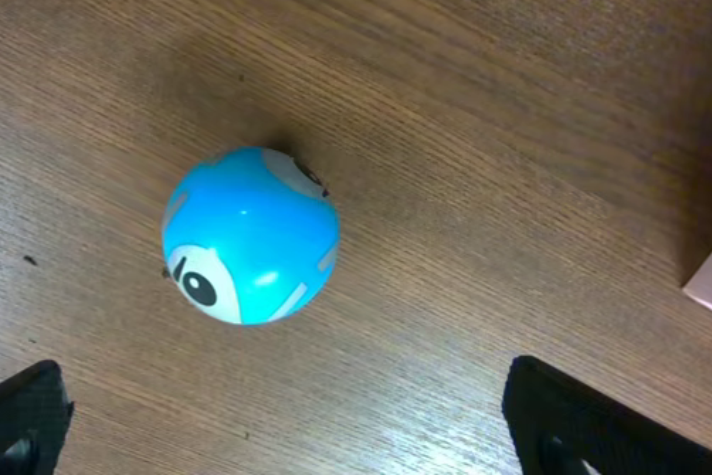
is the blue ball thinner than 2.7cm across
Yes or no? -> No
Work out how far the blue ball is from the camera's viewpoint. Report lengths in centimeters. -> 13.7
